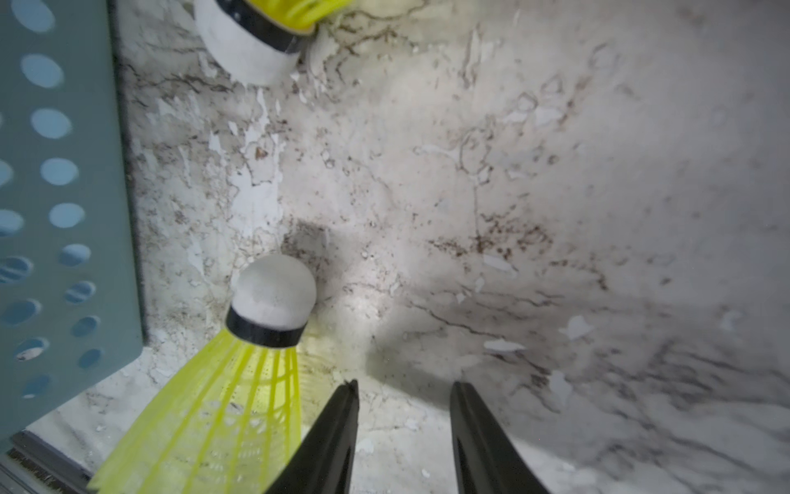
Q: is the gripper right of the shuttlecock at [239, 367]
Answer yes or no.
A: yes
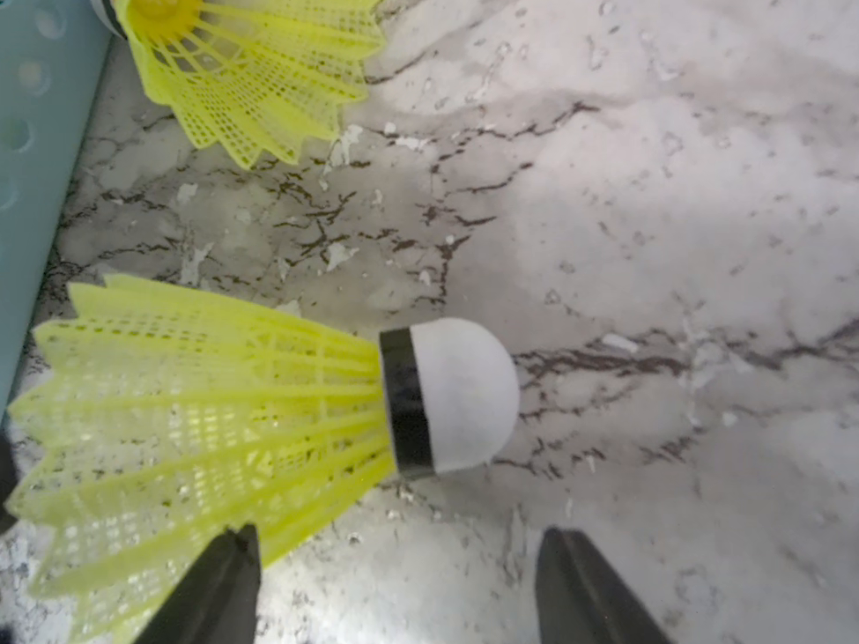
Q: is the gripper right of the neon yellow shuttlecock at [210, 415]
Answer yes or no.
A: yes
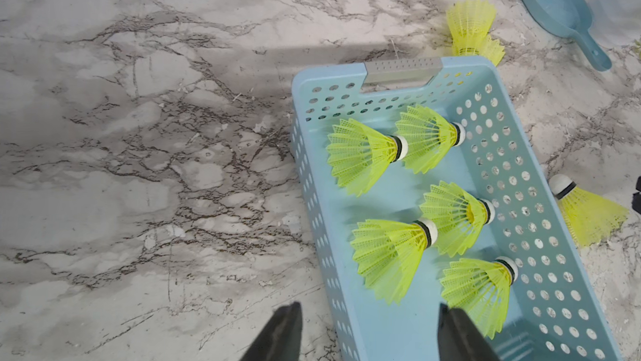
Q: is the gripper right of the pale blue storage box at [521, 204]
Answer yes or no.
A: no
